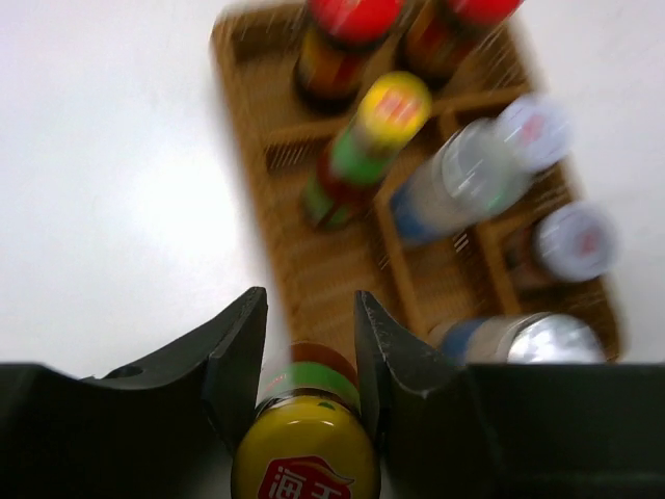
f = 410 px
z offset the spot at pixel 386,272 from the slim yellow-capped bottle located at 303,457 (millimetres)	288
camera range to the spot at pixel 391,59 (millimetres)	424
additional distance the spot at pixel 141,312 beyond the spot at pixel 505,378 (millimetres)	321
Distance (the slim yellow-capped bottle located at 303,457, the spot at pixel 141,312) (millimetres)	308
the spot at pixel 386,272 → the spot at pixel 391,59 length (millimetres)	226
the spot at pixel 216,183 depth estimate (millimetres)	383
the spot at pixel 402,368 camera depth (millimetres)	77
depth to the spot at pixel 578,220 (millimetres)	329
